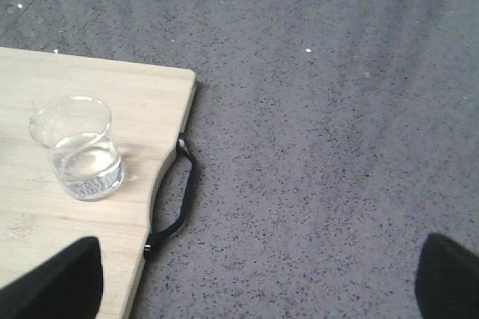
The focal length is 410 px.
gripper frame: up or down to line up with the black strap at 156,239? down
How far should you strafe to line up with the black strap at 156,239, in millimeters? 76 to the left
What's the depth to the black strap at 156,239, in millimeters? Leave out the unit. 284
